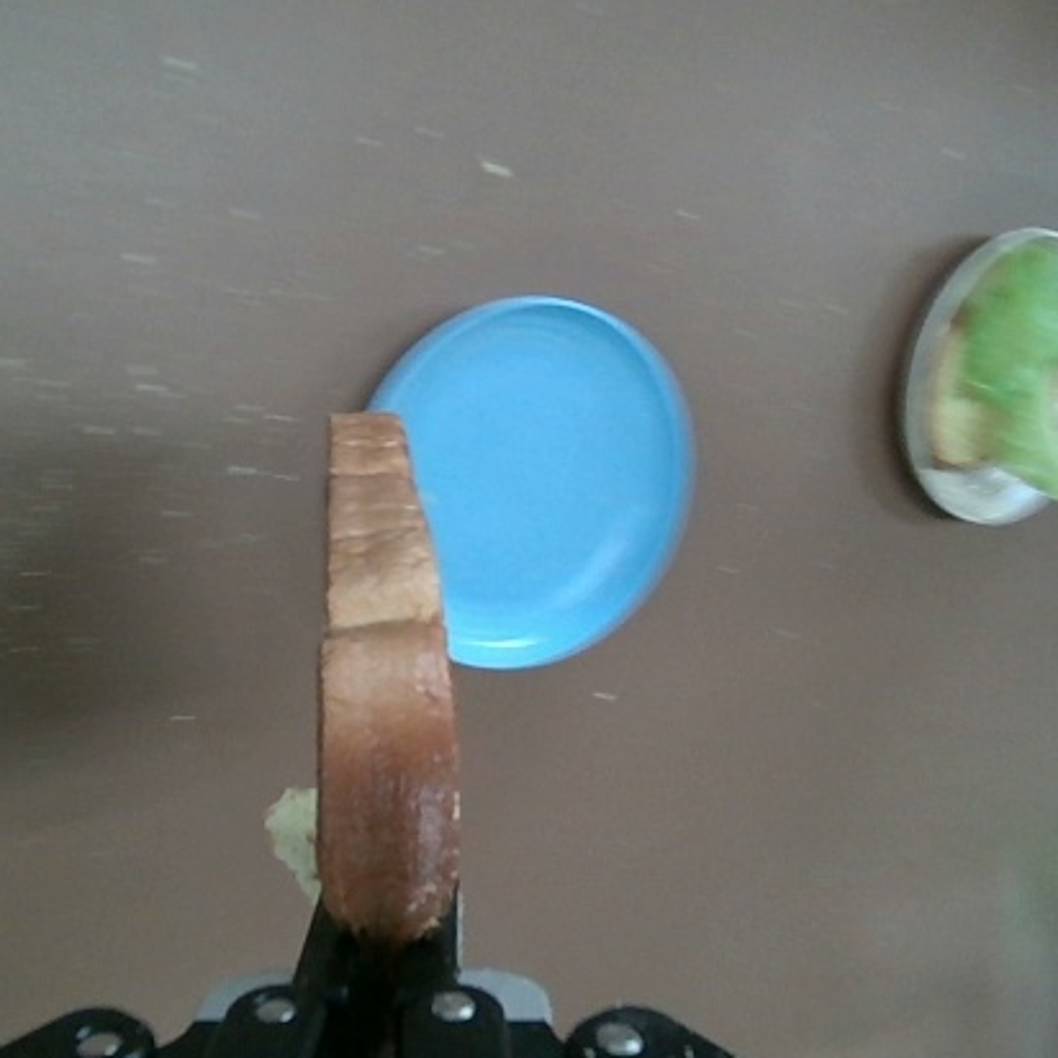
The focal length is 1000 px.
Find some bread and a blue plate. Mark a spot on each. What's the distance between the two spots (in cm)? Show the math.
Bread: at (386, 745), depth ≈ 13.1 cm
Blue plate: at (540, 412), depth ≈ 53.2 cm
Difference across the image ≈ 11.5 cm
Depth difference = 53.2 - 13.1 = 40.1 cm
Straight-line distance = sqrt(difference across the image^2 + depth difference^2) = sqrt(11.5^2 + 40.1^2) = 41.7 cm
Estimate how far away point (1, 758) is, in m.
0.464
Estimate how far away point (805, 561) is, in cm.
66.1
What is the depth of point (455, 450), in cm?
51.7
